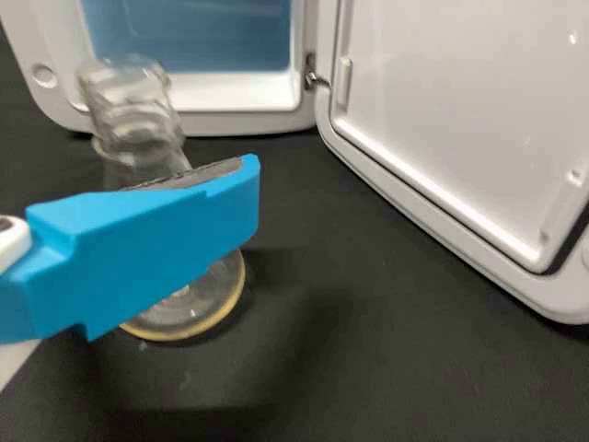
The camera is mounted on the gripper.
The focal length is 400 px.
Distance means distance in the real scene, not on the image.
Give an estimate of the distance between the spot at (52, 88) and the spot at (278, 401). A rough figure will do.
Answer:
Just about 32 cm.
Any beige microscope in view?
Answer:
No
